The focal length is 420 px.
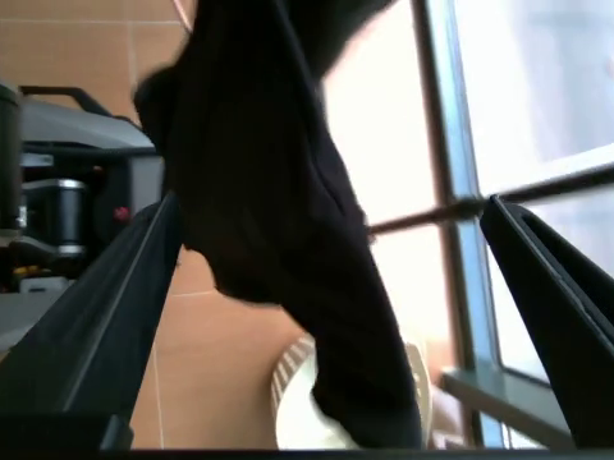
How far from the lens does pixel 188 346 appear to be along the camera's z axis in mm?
1193

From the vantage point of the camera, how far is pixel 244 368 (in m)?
1.23

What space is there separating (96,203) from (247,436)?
0.79 metres

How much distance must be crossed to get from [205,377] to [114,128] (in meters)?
0.73

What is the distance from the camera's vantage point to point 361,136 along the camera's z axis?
51.24 inches

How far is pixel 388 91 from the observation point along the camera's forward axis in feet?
4.37

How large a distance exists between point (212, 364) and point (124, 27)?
99.1 cm

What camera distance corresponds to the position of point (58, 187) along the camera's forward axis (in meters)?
0.91

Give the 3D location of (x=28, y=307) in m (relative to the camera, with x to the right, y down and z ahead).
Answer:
(-0.596, 0.166, 0.869)

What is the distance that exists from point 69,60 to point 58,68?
0.04m

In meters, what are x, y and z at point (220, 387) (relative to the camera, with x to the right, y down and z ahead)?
(-0.253, 0.463, 1.205)

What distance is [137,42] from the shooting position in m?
1.14

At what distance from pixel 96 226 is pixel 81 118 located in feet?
0.80

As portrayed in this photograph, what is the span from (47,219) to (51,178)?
92mm

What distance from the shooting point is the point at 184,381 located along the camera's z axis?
3.886ft

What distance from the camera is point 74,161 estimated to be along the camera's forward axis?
35.85 inches

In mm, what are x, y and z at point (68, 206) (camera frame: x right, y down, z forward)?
(-539, -53, 921)

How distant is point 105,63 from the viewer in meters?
1.12
